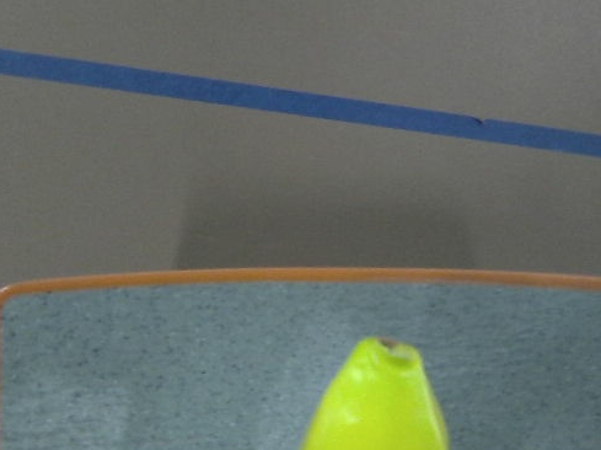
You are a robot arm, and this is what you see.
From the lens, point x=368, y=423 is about 0.132 m away.
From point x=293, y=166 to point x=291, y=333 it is 0.085 m.
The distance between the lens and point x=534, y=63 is 0.257 m.
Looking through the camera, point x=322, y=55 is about 0.247 m away.
